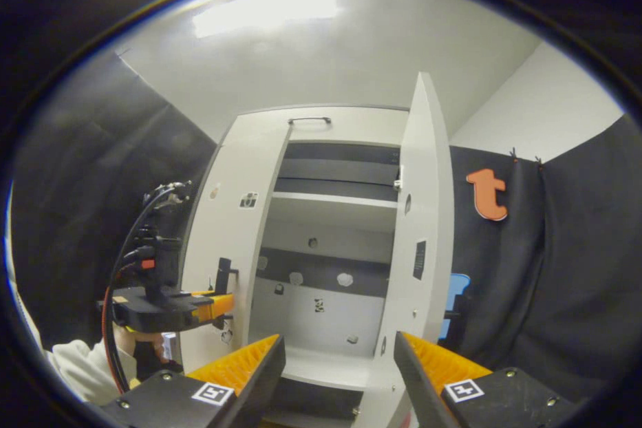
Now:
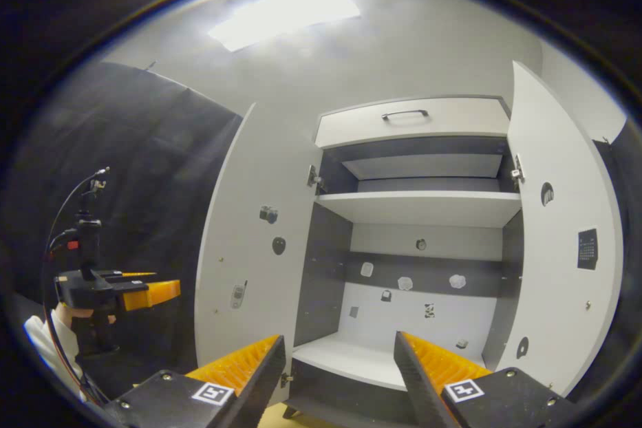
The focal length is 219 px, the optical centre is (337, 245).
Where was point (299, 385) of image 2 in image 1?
hidden
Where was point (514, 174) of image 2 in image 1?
[396, 184]
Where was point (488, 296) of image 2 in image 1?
[374, 295]
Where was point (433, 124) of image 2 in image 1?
[333, 132]
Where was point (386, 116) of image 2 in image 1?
[292, 121]
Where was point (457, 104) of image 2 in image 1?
[365, 114]
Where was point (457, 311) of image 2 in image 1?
[345, 308]
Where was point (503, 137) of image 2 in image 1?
[396, 148]
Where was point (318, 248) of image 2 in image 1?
hidden
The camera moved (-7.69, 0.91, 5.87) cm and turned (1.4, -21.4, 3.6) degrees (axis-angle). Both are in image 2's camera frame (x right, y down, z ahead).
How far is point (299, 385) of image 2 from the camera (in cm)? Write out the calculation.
Match in image 1: hidden, so can't triangulate
Depth: about 51.4 cm
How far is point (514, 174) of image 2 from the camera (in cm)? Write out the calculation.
Match in image 1: (396, 184)
Lens distortion: too large to triangulate
Depth: about 30.2 cm
